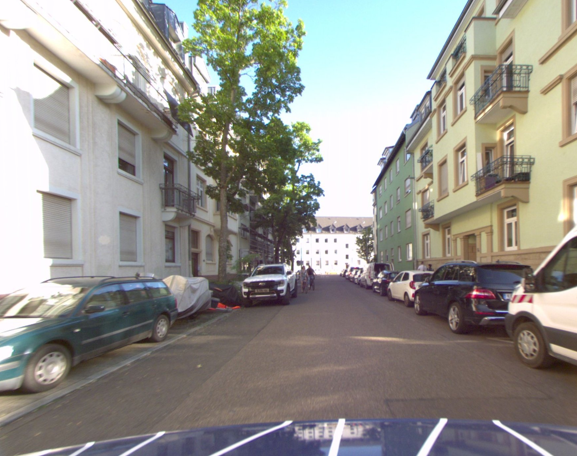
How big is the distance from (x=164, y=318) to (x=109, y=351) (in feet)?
5.62

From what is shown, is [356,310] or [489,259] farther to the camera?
[489,259]

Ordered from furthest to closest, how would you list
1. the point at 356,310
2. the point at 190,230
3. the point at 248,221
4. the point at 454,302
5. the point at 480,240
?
the point at 248,221 > the point at 190,230 > the point at 480,240 > the point at 356,310 > the point at 454,302

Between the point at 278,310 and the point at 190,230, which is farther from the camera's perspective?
the point at 190,230

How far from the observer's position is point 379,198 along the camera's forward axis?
133 ft

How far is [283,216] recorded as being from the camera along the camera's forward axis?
3278cm

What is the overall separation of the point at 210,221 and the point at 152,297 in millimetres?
14062

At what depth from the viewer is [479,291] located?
558 centimetres

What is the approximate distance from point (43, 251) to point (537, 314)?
38.5 feet

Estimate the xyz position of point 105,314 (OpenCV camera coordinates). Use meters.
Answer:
(-3.25, 1.62, 6.04)

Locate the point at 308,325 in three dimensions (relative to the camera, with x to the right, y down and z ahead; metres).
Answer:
(0.62, 2.86, 8.57)

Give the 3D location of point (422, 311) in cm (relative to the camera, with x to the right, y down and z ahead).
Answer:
(427, 261, 870)

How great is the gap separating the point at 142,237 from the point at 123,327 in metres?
8.29

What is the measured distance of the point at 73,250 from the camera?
34.1ft

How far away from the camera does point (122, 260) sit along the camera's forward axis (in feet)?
41.7

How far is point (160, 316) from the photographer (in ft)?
23.4

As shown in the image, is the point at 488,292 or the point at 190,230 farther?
the point at 190,230

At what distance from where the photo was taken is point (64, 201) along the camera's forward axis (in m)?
10.3

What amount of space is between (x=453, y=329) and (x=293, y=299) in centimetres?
1053

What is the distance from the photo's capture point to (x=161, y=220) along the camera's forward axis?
15.0 metres

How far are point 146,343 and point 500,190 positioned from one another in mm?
11944

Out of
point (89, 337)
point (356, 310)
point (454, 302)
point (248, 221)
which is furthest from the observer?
point (248, 221)

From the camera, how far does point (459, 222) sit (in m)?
15.3
